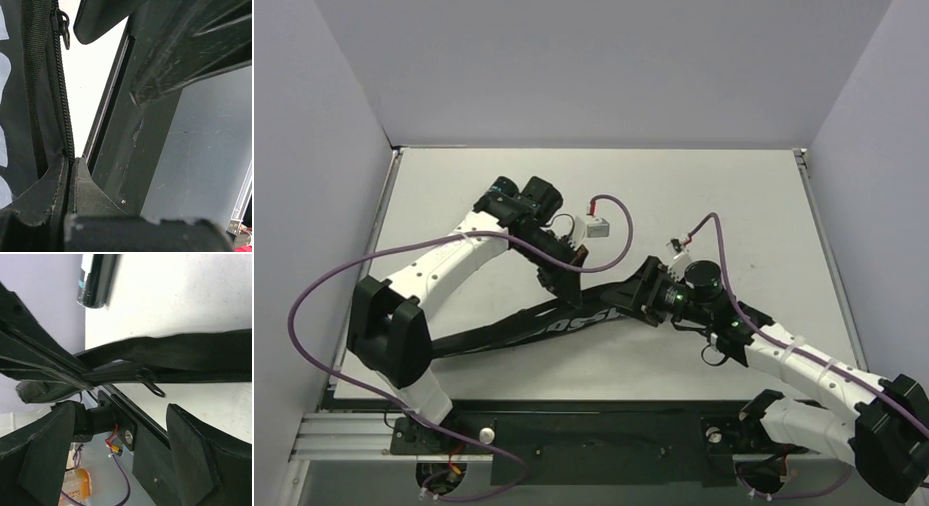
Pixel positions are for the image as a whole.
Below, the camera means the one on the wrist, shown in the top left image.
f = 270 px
<question>Measure the straight-line distance from the spot at pixel (59, 142) to the spot at pixel (144, 112).
a: 1985 mm b: 292 mm c: 1048 mm d: 553 mm</question>
<answer>b: 292 mm</answer>
<question>How far does the spot at pixel (144, 112) lie from the point of view of this shot?
a: 421 mm b: 756 mm</question>
<answer>a: 421 mm</answer>
<question>How far away from the viewer does the spot at pixel (188, 88) sit?
a: 485 mm b: 221 mm</question>
<answer>a: 485 mm</answer>
<question>Check if the spot at pixel (104, 108) is closer to camera than the spot at pixel (209, 142).
a: No b: Yes</question>
<answer>b: Yes</answer>
<question>From this vantage point, how far off is the spot at pixel (113, 188)?
a: 411 mm b: 815 mm</question>
<answer>a: 411 mm</answer>
